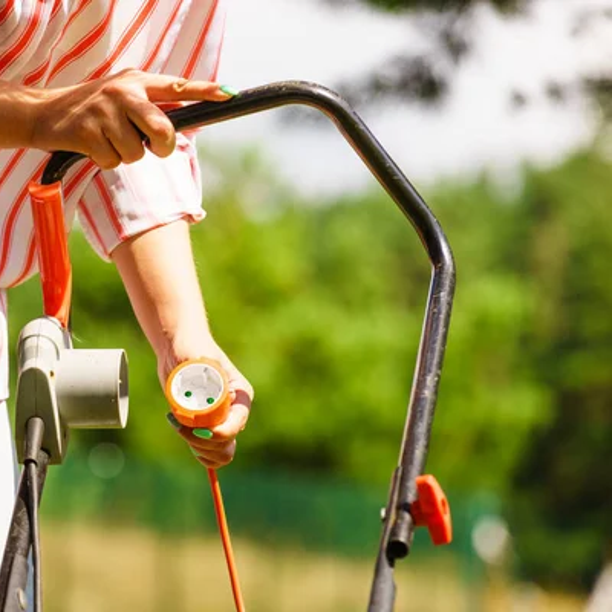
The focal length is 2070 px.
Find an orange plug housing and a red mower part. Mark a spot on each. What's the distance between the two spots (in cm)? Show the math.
Orange plug housing: pixel (199, 413), depth ≈ 186.6 cm
Red mower part: pixel (433, 510), depth ≈ 164.3 cm
Offset in the image plane ≈ 19.2 cm
Depth offset = 186.6 − 164.3 = 22.3 cm
Total distance = √(offset in the image plane² + depth offset²) = √(19.2² + 22.3²) = 29.4 cm
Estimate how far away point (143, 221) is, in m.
2.083
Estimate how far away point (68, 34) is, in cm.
196.1
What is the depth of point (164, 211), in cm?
209.6
